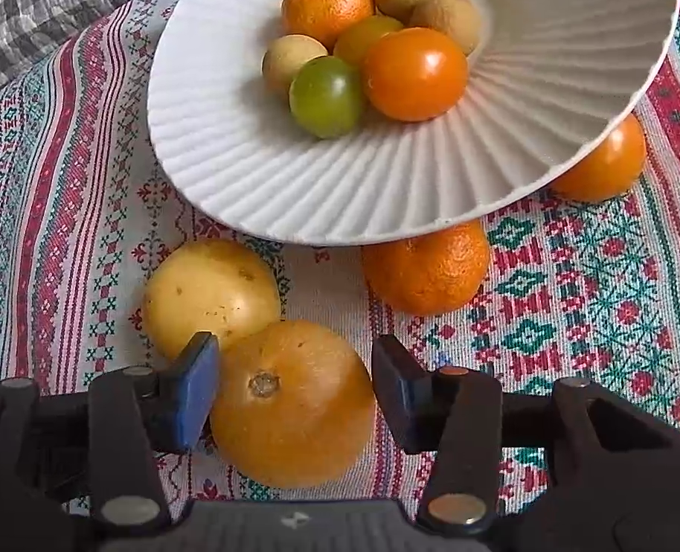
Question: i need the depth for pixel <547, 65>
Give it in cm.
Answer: 15.9 centimetres

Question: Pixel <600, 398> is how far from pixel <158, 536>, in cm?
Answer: 7.0 centimetres

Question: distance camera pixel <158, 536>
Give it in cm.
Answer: 5.5 centimetres

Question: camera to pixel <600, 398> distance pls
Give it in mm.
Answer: 84 millimetres

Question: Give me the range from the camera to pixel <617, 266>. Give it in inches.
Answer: 5.9 inches

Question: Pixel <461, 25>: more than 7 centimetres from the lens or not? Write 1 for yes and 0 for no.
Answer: 1

